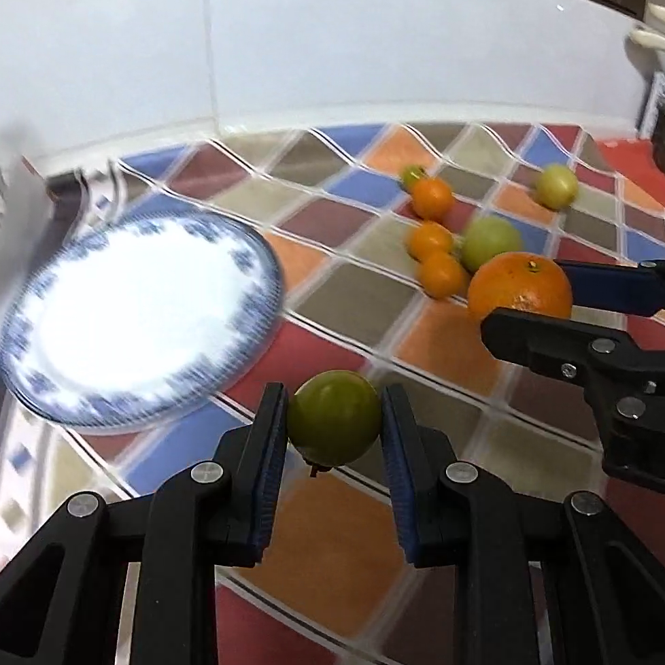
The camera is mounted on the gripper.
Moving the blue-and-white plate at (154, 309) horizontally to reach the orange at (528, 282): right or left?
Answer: right
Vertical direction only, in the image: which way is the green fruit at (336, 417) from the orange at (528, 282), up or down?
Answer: down
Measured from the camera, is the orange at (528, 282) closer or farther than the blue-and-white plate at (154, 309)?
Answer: closer
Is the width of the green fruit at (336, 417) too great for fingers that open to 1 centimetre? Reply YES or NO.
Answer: YES
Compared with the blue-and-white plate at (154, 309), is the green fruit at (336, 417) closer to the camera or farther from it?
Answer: closer
